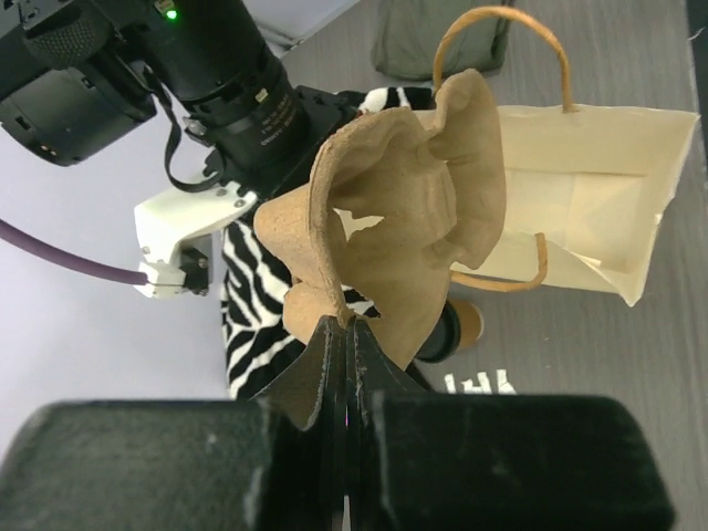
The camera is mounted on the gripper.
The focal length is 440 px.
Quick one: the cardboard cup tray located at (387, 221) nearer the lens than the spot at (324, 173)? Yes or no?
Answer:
no
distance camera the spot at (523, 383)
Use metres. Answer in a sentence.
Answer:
The spot at (523, 383) appears at a camera distance of 0.560 m.
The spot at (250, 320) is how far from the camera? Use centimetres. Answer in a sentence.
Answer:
From the viewpoint of this photo, the spot at (250, 320) is 67.7 cm away.
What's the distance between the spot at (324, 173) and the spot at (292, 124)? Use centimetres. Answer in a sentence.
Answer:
As the crow flies, the spot at (324, 173) to the spot at (292, 124) is 12.7 cm.
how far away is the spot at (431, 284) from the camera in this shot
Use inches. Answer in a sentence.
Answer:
The estimated depth of the spot at (431, 284) from the camera is 8.2 in.
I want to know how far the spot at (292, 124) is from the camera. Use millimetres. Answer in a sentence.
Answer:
The estimated depth of the spot at (292, 124) from the camera is 251 mm.
